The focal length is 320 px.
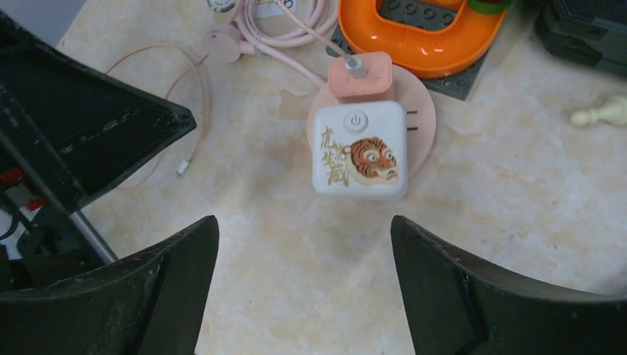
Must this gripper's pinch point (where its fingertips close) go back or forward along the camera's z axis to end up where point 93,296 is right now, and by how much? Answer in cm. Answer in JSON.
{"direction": "back", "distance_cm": 8.5}

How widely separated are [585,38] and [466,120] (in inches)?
3.34

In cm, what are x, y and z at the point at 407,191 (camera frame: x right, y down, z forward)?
(7.7, 0.9, 26.2)

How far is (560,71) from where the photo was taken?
239 millimetres

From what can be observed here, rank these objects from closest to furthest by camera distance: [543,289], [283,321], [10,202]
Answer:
[543,289], [10,202], [283,321]

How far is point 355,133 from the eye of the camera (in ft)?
0.62

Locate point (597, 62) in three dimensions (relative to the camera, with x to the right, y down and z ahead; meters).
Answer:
(0.193, -0.079, 0.214)

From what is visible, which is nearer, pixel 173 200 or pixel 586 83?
pixel 586 83

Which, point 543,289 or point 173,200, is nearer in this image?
point 543,289

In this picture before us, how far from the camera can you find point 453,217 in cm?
25.0

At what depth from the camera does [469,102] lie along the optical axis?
0.838 feet

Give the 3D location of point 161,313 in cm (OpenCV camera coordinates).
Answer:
(-4.4, 3.9, 9.2)

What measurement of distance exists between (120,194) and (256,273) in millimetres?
184

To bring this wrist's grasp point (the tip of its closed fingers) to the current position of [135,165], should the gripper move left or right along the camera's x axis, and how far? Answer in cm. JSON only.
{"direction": "left", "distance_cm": 8.6}

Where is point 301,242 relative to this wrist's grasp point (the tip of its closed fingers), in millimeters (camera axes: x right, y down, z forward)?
(-7, 35, 135)

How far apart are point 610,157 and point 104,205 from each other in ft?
1.53

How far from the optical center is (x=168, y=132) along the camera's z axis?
0.578ft

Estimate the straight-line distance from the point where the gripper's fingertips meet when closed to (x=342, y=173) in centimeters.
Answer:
5.2

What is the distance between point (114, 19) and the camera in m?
0.38

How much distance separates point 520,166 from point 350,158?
0.14 meters

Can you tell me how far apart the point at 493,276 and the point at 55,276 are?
14.65 inches

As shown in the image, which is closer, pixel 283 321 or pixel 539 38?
pixel 539 38

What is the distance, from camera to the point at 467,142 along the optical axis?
0.25 metres

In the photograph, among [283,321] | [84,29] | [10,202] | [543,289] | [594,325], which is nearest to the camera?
[594,325]

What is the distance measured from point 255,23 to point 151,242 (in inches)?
9.86

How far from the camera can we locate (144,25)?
0.37 meters

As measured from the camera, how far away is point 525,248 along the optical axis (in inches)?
9.17
